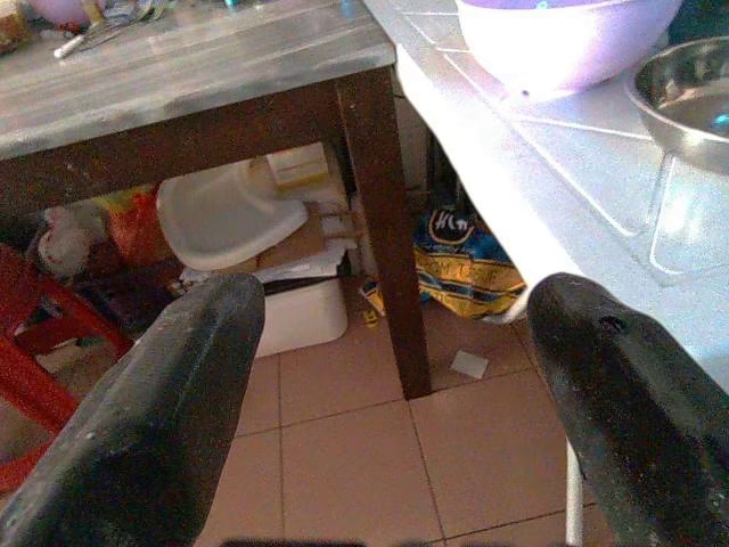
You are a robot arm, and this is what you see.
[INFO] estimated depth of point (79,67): 609 millimeters
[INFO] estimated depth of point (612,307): 78 millimeters
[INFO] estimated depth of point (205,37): 604 millimeters
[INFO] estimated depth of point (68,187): 513 millimeters
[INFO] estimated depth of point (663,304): 165 millimeters
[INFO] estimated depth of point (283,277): 904 millimeters
